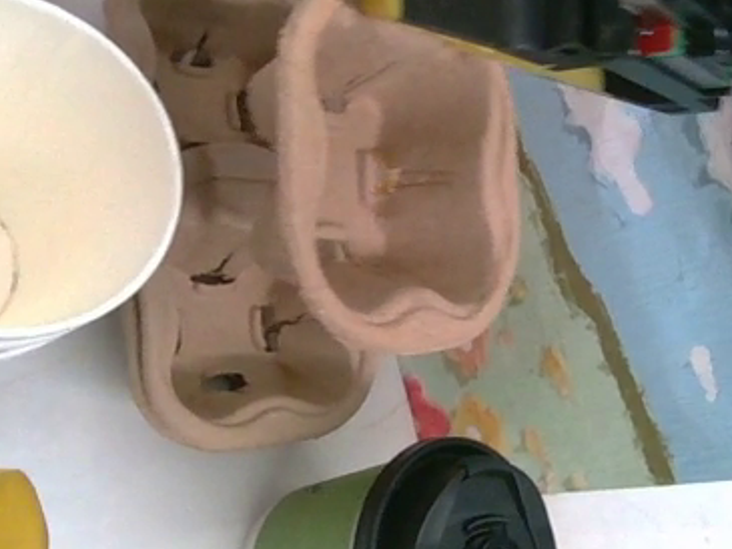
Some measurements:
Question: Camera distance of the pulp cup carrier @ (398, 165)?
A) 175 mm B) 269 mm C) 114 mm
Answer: B)

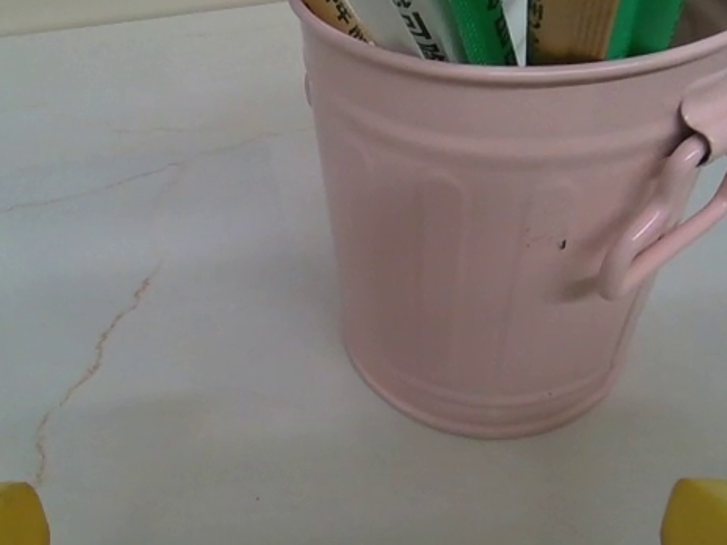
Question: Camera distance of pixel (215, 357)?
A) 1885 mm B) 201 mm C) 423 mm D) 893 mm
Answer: B)

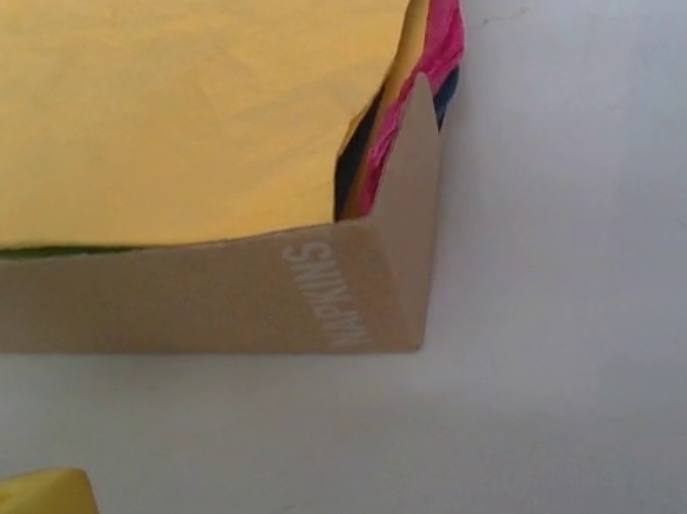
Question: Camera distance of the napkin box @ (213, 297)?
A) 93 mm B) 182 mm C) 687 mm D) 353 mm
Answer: B)

